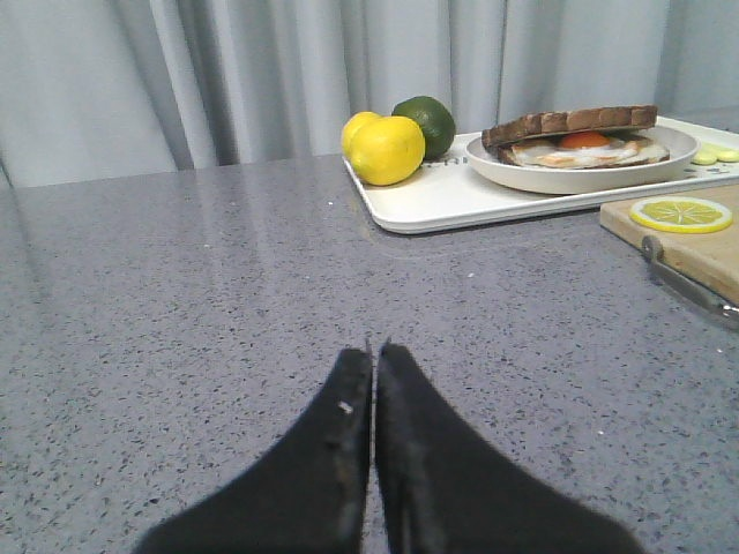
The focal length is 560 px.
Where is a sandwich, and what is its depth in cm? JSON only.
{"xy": [594, 137], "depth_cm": 50.3}
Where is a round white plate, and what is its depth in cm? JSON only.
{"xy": [535, 179], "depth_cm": 45.4}
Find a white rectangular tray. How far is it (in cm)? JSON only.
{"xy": [447, 196], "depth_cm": 49.7}
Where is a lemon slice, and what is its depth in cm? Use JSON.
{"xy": [673, 214], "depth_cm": 36.6}
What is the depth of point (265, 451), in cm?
22.3
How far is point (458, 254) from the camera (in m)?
0.385
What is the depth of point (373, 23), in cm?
69.7
